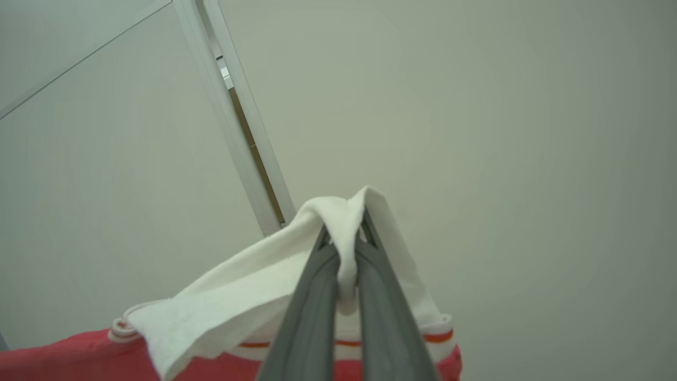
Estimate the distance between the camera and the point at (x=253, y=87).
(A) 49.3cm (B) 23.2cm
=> (A) 49.3cm
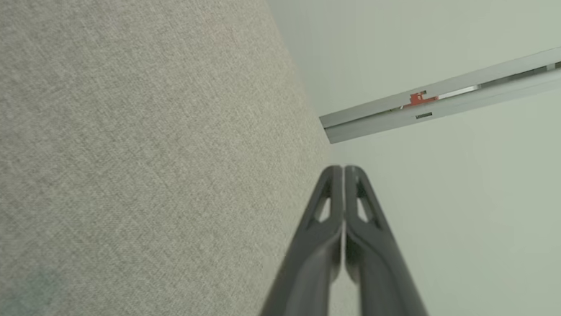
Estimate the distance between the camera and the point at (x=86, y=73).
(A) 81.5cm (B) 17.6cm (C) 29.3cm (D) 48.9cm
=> (B) 17.6cm
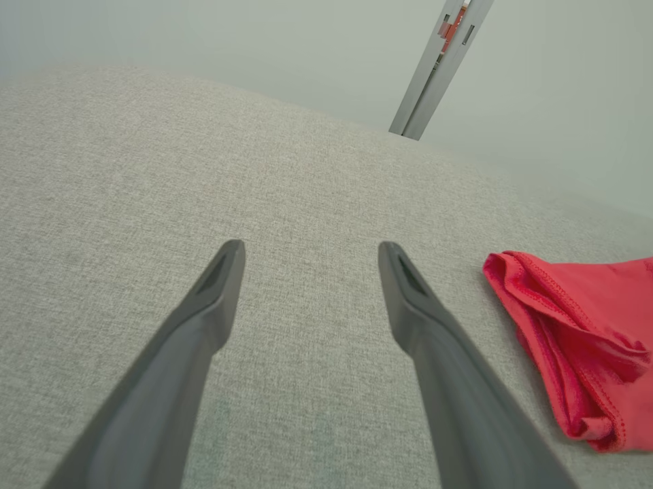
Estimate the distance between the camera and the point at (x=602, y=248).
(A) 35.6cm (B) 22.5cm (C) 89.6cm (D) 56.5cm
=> (A) 35.6cm
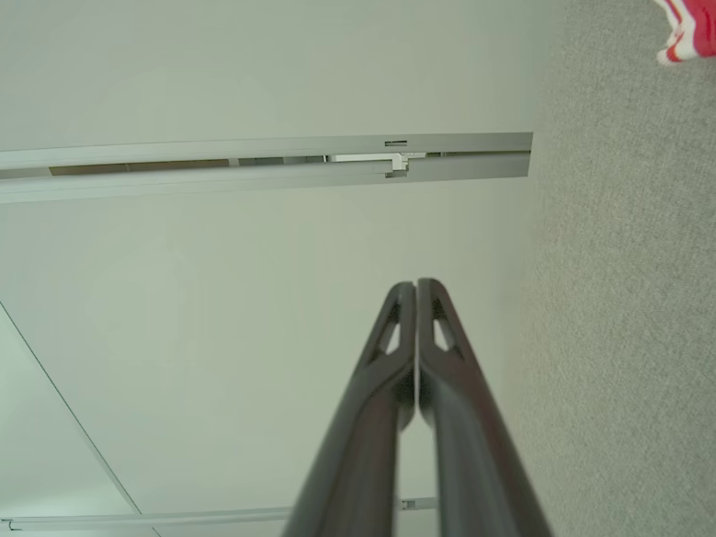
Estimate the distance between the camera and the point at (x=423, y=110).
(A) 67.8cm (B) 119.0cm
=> (A) 67.8cm
